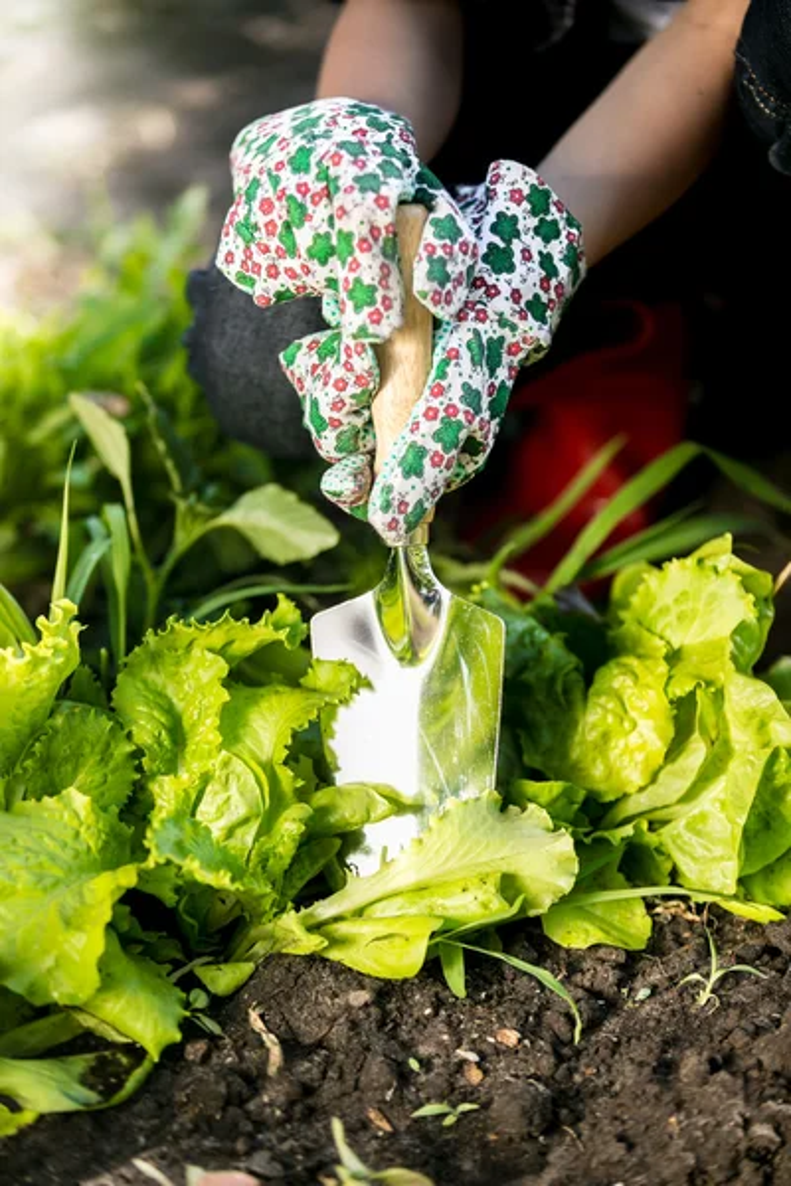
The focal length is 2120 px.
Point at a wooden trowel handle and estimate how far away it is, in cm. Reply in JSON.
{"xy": [404, 344], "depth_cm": 86.8}
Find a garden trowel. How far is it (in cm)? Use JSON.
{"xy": [412, 639], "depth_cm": 93.6}
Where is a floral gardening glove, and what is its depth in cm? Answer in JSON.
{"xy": [341, 257], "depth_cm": 84.2}
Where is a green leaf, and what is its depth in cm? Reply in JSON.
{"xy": [469, 858], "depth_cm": 88.7}
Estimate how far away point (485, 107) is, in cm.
123.1
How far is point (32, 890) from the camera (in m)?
0.842
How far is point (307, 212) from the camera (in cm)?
85.3
